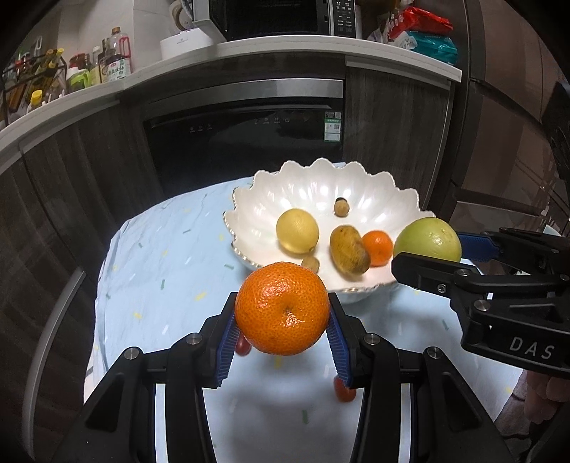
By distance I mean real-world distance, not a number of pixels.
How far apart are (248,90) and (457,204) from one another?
25.65 inches

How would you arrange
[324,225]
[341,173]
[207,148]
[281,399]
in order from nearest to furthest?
[281,399], [324,225], [341,173], [207,148]

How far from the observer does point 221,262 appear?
0.965 feet

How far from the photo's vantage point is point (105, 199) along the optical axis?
44.5 centimetres

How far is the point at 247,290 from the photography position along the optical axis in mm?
94

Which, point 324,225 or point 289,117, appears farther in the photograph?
point 289,117

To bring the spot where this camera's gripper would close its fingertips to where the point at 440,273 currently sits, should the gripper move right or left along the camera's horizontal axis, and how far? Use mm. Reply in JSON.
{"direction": "right", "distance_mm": 76}

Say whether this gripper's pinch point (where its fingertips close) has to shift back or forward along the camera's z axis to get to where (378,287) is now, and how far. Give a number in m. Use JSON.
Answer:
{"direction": "forward", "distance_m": 0.055}

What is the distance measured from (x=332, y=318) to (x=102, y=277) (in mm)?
354

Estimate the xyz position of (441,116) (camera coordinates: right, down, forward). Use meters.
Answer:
(0.450, -0.356, 0.415)

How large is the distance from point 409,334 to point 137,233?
454mm

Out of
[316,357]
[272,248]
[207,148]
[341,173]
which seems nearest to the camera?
[316,357]

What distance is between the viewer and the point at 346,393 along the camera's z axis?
153 millimetres

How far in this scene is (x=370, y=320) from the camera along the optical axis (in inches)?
8.63

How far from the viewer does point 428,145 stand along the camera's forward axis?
48.6 centimetres

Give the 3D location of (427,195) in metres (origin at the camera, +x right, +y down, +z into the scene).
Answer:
(0.484, -0.157, 0.599)

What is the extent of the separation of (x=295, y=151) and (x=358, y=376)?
579 millimetres

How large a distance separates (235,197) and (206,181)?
407 millimetres

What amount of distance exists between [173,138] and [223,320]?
63.8cm

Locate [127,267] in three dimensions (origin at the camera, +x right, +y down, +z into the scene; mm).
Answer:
(-245, 40, 283)

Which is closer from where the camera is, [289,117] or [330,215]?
[330,215]

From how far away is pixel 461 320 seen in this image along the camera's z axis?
2.39 inches

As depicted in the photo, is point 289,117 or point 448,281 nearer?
point 448,281

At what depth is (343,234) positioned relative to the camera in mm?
248

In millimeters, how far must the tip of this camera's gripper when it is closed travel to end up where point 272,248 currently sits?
169

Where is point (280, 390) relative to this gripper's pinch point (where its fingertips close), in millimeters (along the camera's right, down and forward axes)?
(-1, 103, 39)

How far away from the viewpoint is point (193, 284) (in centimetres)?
26.6
